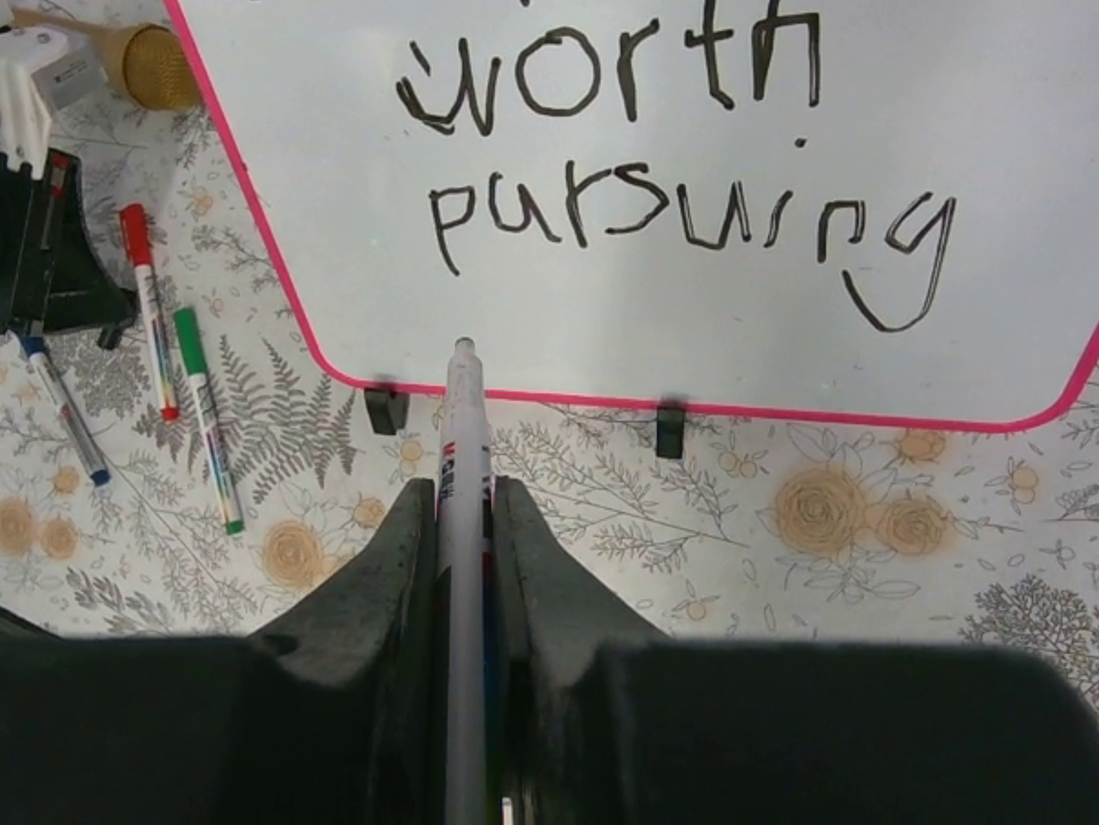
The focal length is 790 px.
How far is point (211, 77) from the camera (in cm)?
31.4
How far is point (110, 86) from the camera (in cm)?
47.6
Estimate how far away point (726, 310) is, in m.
0.333
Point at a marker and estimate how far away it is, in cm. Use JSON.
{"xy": [186, 323], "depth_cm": 48.4}
